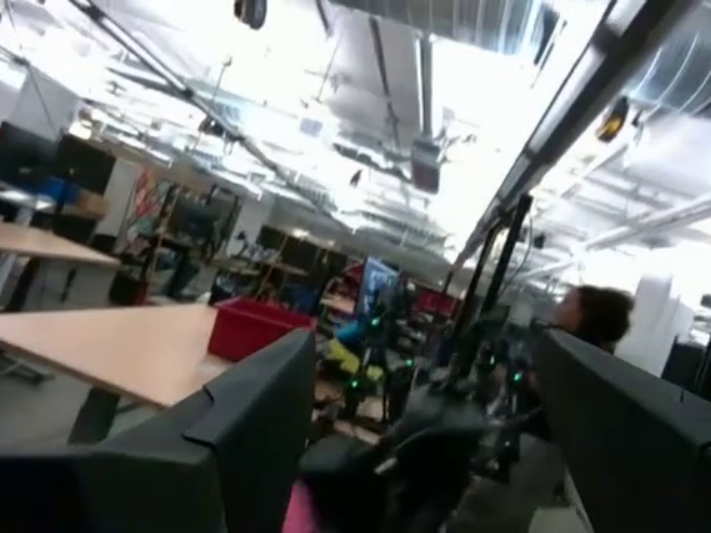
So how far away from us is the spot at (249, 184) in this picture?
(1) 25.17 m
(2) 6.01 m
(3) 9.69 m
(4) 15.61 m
2
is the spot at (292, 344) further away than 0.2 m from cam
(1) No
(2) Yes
1
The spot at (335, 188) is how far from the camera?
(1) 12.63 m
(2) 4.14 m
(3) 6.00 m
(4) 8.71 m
3
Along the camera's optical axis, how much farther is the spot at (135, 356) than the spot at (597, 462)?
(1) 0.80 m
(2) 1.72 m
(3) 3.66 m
2
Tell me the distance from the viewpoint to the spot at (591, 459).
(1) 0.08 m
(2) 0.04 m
1
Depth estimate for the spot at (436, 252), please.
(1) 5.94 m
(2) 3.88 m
1
